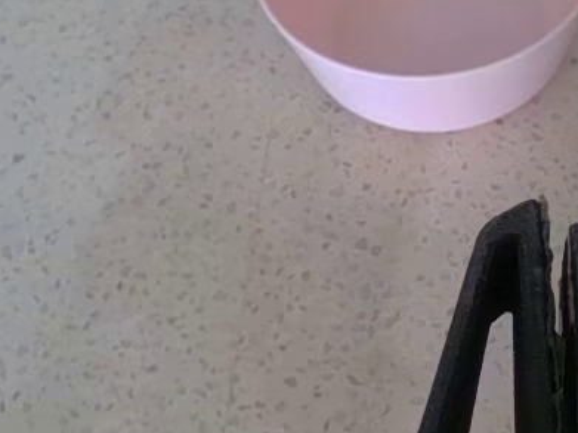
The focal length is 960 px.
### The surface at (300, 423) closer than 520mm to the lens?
Yes

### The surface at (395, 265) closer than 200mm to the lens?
No

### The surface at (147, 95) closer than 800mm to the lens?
Yes

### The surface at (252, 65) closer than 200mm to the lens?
No

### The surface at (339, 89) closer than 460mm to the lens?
Yes

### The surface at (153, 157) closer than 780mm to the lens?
Yes

